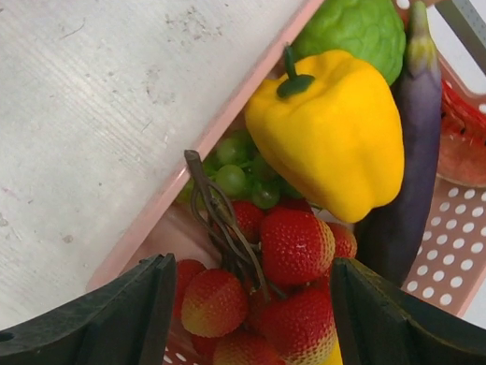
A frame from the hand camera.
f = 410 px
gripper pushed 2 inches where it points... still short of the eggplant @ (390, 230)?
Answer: yes
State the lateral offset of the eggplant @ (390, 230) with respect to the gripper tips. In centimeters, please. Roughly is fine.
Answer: Measured left/right from the fingertips, the eggplant @ (390, 230) sits 9 centimeters right.
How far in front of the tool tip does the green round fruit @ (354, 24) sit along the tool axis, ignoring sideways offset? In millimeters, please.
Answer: For the fingertips to be even with the green round fruit @ (354, 24), the arm must advance 148 millimeters.
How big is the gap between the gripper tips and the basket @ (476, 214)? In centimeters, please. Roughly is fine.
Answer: From the fingertips, the distance to the basket @ (476, 214) comes to 23 centimeters.
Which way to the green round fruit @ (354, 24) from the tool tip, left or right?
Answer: To line up with the green round fruit @ (354, 24), the gripper must shift right.
